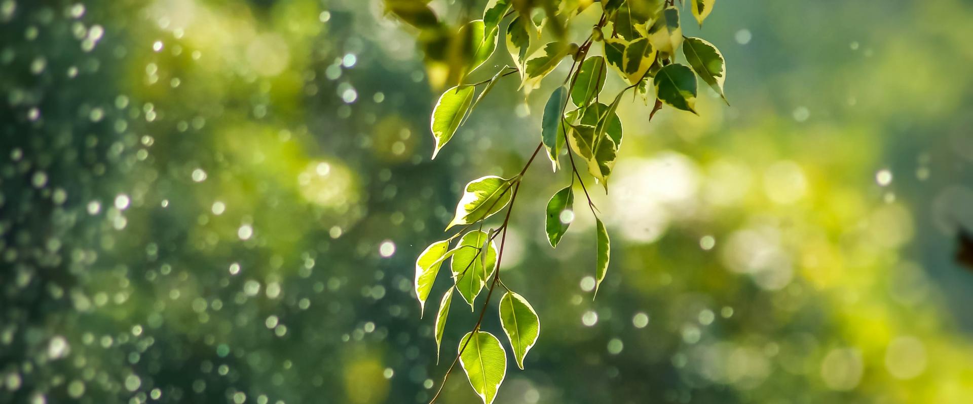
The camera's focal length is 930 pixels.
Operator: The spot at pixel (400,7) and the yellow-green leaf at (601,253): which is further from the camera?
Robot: The yellow-green leaf at (601,253).
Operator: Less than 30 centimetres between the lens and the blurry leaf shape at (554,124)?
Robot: No.
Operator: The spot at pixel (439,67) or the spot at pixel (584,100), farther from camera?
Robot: The spot at pixel (584,100).
